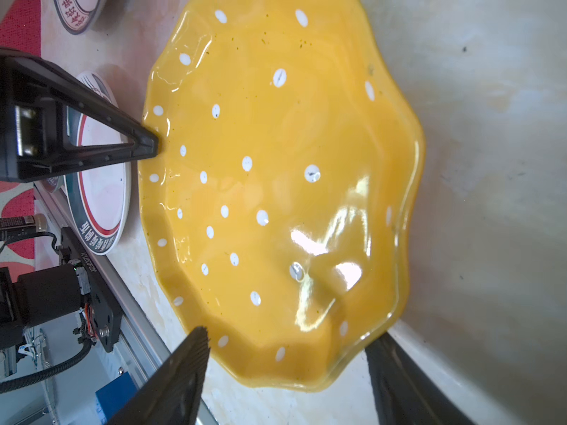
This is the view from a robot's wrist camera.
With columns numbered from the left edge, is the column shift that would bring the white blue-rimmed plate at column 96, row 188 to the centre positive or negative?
positive

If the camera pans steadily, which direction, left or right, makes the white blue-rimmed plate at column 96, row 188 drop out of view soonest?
right

